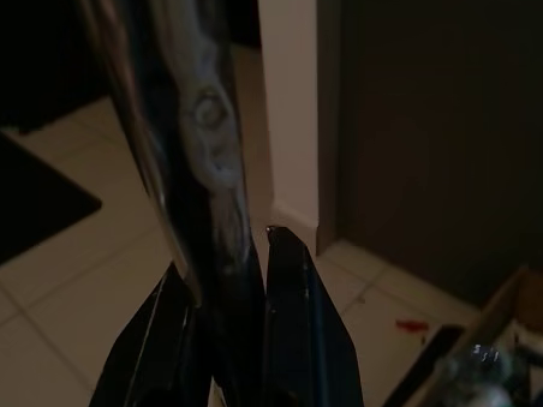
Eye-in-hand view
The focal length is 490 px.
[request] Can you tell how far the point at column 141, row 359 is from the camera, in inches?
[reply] 2.8
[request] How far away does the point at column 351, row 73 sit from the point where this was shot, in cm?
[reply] 87.0
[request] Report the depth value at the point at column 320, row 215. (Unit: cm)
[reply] 104.9
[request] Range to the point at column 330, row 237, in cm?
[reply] 111.7
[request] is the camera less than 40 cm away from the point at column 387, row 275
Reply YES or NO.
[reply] NO
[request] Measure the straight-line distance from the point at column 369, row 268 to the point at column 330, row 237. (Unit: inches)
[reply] 4.6
